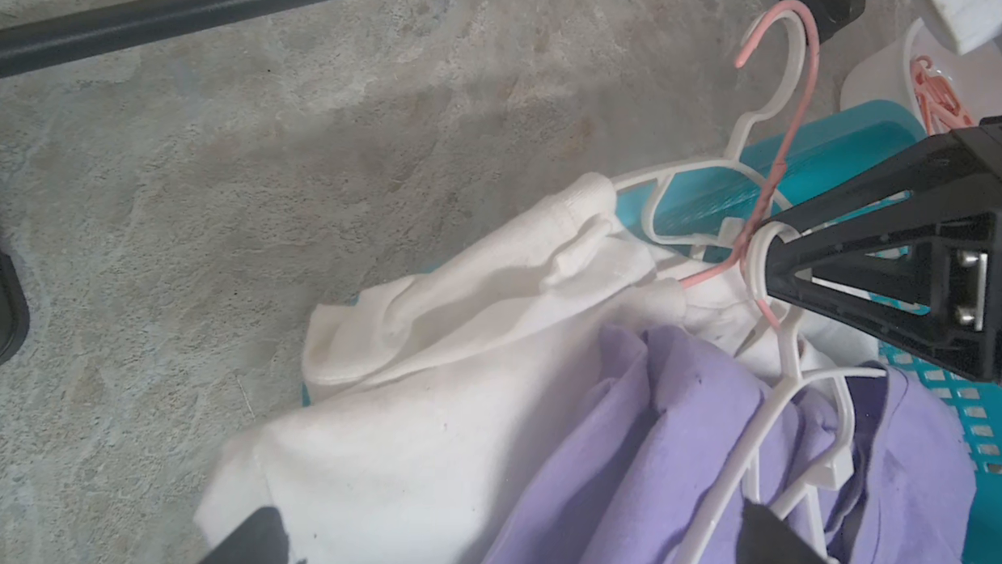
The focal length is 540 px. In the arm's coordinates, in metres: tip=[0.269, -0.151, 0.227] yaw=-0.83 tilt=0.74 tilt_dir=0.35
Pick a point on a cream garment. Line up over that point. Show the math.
Cream garment: at (450, 374)
Spot straight below the gripper: (433, 440)
Gap right in the picture ≈ 0.005 m
Gap up in the picture ≈ 0.019 m
Picture right, in the arm's axes = (cos(yaw), sin(yaw)) = (cos(-0.83), sin(-0.83)) = (0.675, -0.738)
Picture up, in the arm's axes = (-sin(yaw), cos(yaw)) = (0.738, 0.675)
Move = gap right · picture right + gap up · picture up = 0.005 · (0.675, -0.738) + 0.019 · (0.738, 0.675) = (0.017, 0.009) m
New position = tip + move = (0.269, -0.151) + (0.017, 0.009) = (0.286, -0.142) m
Distance to move = √(0.017² + 0.009²) = 0.019 m
Lined up to begin with (within 0.02 m)? 0.019 < 0.02, so yes
